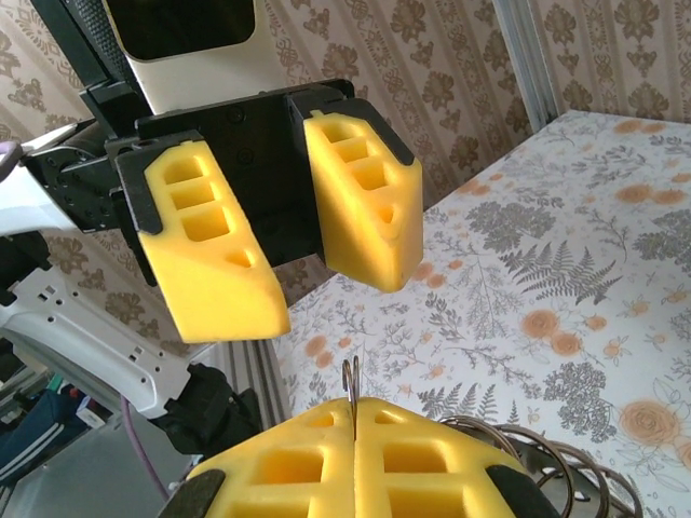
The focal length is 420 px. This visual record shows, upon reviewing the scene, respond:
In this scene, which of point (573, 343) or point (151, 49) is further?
point (573, 343)

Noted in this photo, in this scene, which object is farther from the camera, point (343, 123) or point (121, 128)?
point (121, 128)

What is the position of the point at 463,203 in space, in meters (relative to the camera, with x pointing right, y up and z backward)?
(0.203, 0.098, -0.745)

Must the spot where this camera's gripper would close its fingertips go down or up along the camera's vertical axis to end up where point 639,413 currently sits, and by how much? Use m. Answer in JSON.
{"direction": "down", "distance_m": 0.100}

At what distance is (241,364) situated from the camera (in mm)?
727

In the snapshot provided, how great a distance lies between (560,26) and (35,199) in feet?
2.623

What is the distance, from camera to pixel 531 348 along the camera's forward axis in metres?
0.465

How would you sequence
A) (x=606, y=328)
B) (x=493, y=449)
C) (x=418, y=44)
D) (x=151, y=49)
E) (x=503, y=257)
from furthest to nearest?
(x=418, y=44) → (x=503, y=257) → (x=606, y=328) → (x=151, y=49) → (x=493, y=449)

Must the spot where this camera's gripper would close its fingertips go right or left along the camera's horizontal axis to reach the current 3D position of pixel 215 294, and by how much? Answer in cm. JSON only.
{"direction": "left", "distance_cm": 3.3}

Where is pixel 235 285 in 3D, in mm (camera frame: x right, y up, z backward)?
(-26, -6, -97)

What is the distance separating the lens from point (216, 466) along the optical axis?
6.4 cm

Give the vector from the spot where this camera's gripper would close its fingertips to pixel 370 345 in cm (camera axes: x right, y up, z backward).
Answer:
(3.0, -8.8, -50.4)

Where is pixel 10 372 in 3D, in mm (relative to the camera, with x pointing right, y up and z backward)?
(-977, -330, -1203)

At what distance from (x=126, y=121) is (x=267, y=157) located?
11.8 cm

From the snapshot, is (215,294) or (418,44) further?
(418,44)

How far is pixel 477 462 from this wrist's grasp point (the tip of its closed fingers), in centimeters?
3.5

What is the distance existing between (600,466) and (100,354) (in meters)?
0.476

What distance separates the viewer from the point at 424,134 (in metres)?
0.814

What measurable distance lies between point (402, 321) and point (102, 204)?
440 millimetres

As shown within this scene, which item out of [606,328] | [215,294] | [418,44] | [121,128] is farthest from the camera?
[418,44]

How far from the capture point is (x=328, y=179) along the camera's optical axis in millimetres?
130

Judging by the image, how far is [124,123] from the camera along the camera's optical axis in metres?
0.225

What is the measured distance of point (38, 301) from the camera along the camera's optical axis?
1.315 ft

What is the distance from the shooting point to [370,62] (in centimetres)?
72.9

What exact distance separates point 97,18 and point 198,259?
0.143 m

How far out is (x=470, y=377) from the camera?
47.8cm

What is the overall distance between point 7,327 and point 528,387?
51.6cm
